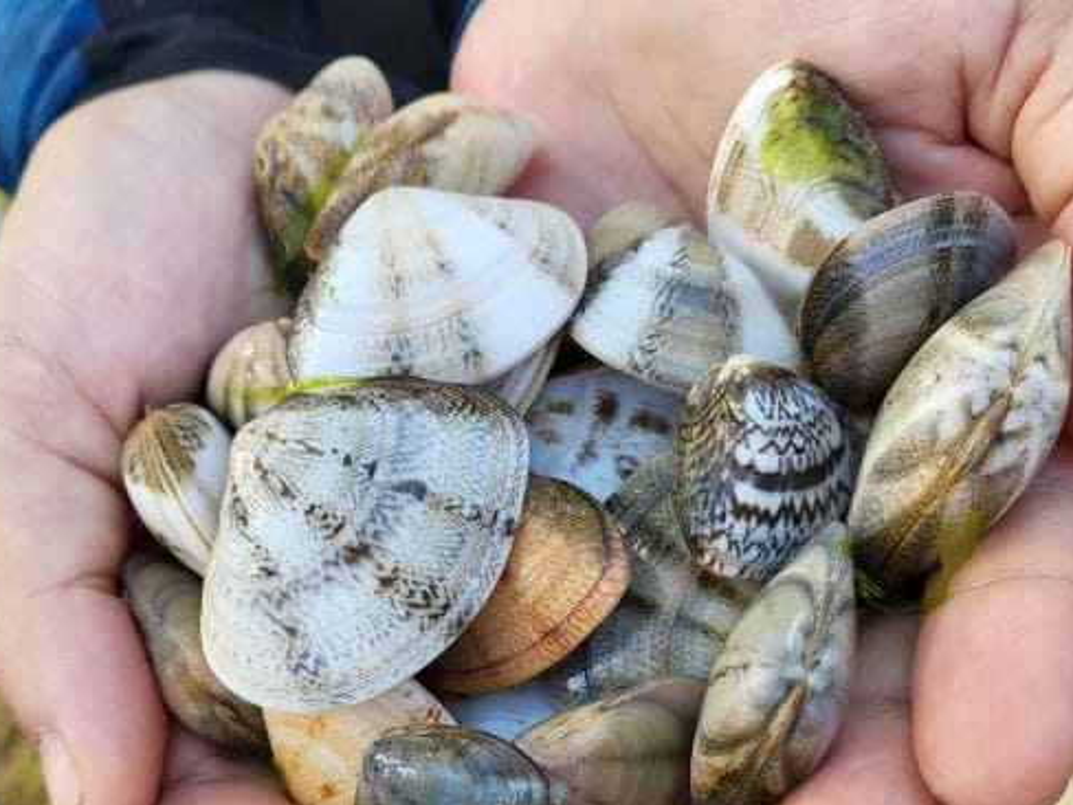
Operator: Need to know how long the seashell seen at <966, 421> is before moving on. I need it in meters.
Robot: 0.039m
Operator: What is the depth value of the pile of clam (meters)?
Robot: 0.256m
